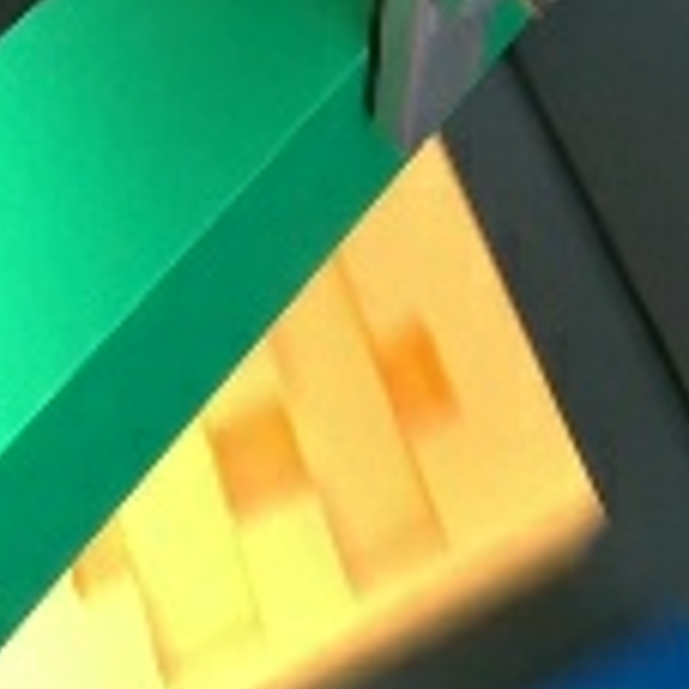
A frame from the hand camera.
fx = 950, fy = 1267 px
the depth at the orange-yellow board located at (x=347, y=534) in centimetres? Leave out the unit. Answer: 37.4
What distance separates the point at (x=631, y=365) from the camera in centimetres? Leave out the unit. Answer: 45.2
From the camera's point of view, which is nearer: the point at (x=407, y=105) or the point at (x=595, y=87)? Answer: point at (x=407, y=105)
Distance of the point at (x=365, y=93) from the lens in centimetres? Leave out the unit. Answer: 14.7
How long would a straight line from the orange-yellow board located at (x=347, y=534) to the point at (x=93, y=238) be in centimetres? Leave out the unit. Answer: 26.0
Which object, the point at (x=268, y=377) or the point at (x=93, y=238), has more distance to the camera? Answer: point at (x=268, y=377)
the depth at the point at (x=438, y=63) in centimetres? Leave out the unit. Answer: 14.1
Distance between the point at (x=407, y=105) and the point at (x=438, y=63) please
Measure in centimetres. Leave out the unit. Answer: 0.7
